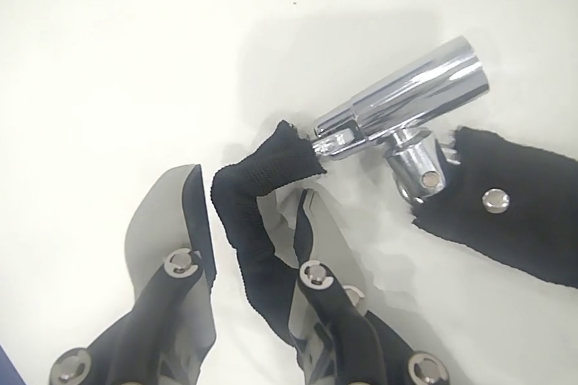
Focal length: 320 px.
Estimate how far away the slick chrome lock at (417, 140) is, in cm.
10.0
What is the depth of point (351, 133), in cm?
10.2
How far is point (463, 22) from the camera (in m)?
0.093
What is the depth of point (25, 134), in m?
0.205
